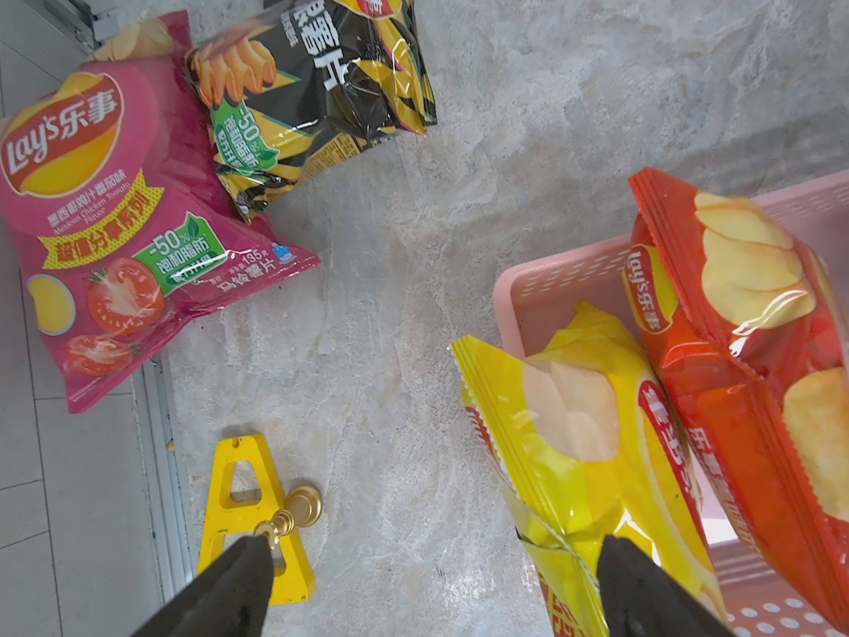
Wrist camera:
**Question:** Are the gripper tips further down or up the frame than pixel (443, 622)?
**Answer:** up

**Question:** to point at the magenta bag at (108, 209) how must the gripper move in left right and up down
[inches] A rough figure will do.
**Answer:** left by 9 inches; up by 1 inch

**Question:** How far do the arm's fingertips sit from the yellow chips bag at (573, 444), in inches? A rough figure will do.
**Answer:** 3 inches

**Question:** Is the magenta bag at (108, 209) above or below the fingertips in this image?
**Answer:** above

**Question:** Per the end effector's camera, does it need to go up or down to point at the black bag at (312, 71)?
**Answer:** up

